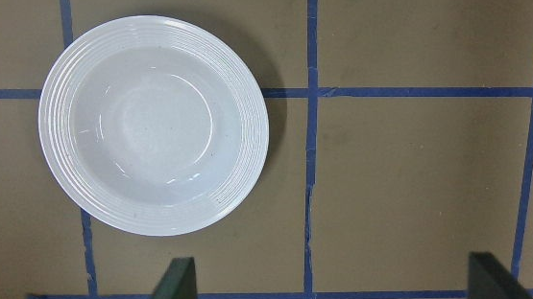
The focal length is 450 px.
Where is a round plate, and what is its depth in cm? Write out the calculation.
Pixel: (154, 118)
Edges: (38, 126), (267, 126)
Apparent size = 267 - 38 = 229 px
True size ≈ 22.1 cm
Distance = focal length · true size / apparent size = 450 · 22.1 / 229 = 43.4 cm
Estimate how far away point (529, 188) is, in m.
0.494
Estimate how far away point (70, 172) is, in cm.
44.5
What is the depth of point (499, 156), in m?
0.485
